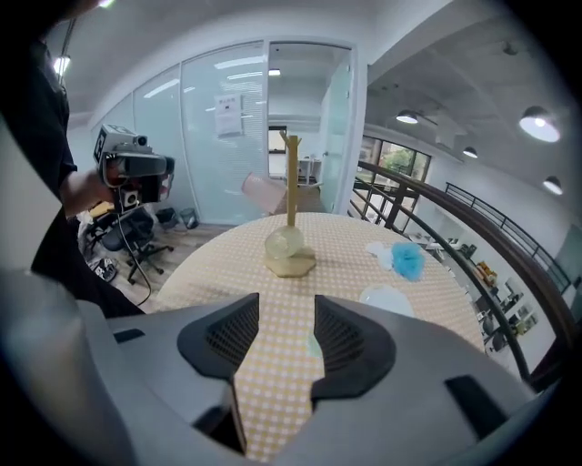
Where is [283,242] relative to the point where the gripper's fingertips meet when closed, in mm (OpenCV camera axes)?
(-3, -26, 161)

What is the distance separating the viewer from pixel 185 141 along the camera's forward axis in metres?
1.349

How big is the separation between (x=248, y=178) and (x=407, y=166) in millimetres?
6564

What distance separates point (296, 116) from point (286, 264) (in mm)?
4438

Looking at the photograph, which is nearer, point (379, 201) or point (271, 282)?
point (271, 282)

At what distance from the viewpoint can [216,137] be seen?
1355 mm

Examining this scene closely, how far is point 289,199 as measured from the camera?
323 millimetres

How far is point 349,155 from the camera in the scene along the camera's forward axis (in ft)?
4.517

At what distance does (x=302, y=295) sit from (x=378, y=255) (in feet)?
1.009

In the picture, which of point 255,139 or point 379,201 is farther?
point 379,201

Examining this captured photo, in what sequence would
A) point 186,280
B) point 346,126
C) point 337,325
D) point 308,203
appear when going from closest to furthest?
point 337,325, point 186,280, point 346,126, point 308,203

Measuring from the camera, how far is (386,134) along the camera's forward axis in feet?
10.882

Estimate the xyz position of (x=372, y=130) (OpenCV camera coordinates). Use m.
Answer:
(2.599, -3.032, 3.311)

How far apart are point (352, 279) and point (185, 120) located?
89.07 inches

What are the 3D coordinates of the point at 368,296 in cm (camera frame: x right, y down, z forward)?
(20.7, 17.4, 30.3)

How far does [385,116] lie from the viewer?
2832mm

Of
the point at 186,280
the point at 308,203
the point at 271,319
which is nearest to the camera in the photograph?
the point at 271,319

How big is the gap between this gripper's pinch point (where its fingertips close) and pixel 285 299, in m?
0.237

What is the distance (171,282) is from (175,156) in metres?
2.000

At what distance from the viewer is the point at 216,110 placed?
1170mm

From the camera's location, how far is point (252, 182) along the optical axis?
12.04 inches

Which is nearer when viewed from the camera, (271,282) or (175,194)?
(271,282)

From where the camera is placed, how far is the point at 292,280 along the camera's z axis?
360 millimetres

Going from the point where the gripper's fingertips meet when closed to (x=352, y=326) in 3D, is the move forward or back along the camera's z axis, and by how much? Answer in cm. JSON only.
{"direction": "back", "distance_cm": 4.8}

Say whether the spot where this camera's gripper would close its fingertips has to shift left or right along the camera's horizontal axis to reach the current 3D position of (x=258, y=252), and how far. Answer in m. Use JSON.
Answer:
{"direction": "left", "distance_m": 0.092}

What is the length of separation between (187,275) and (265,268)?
0.239m

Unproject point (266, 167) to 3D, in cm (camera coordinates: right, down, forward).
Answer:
(-25.5, -73.9, 155.3)
